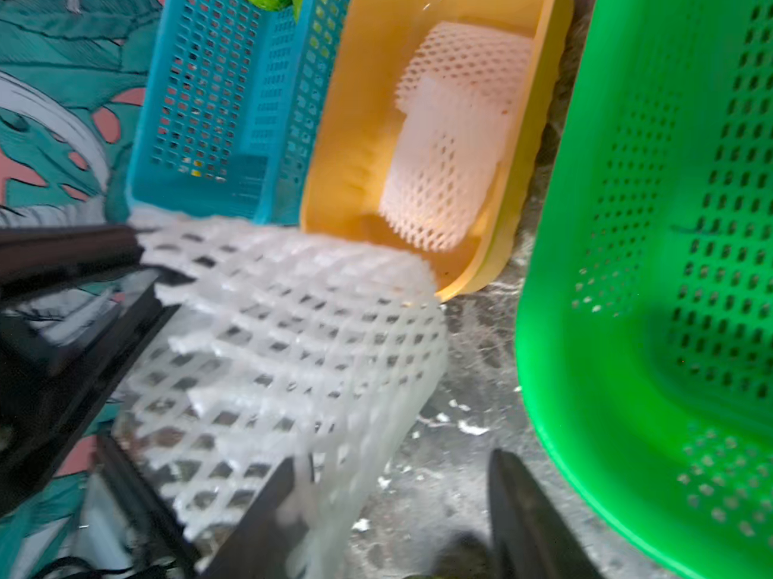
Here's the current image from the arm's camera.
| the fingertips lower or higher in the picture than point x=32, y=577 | Higher. |
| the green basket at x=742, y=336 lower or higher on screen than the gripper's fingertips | Higher. |
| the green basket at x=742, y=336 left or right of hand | Right. |
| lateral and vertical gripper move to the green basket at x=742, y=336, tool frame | 0.169 m to the right; 0.035 m down. |
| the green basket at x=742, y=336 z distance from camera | 0.195 m. |
